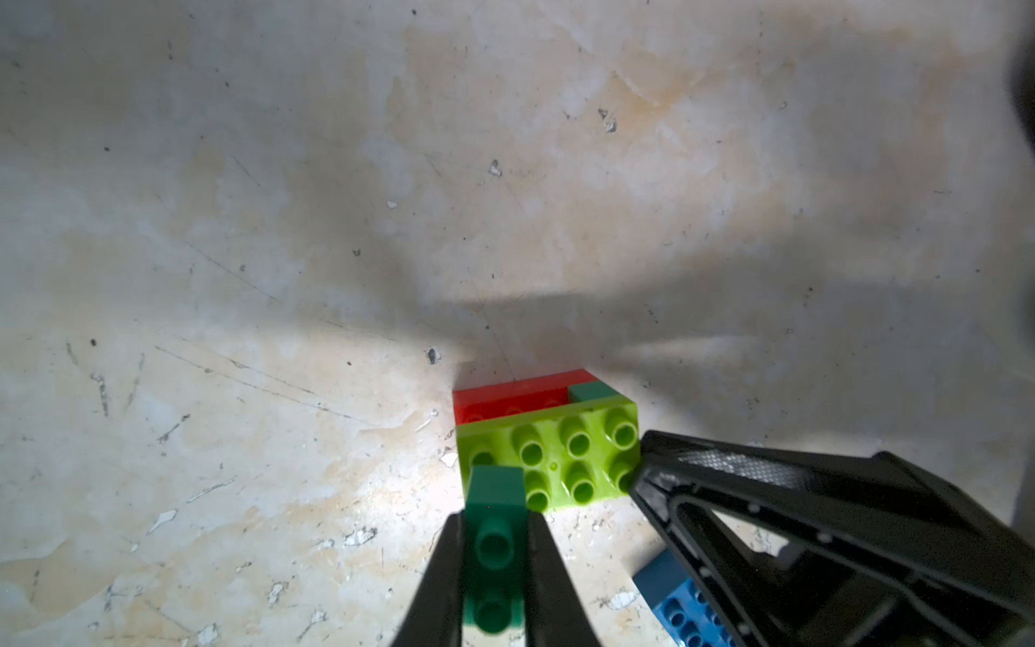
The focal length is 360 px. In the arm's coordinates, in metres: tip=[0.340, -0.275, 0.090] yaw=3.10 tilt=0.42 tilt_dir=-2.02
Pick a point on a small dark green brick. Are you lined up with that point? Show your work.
Small dark green brick: pixel (495, 488)
Going straight down, the gripper lands at: (487, 477)
Gap right in the picture ~ -0.001 m
Gap up in the picture ~ 0.012 m (measured in the arm's xy plane; from this camera angle, the point appears below the landing spot)
Picture right, in the arm's axes = (cos(yaw), sin(yaw)) = (cos(3.10), sin(3.10)) = (-0.999, 0.042)
Picture up, in the arm's axes = (-sin(yaw), cos(yaw)) = (-0.042, -0.999)
Move = gap right * picture right + gap up * picture up = -0.001 * (-0.999, 0.042) + 0.012 * (-0.042, -0.999) = (0.000, -0.012) m
Target = tip + move = (0.340, -0.275) + (0.000, -0.012) = (0.340, -0.287) m
Length of the move = sqrt(0.000**2 + (-0.012)**2) = 0.012 m
Lined up (within 0.02 m)? 0.012 < 0.02, so yes
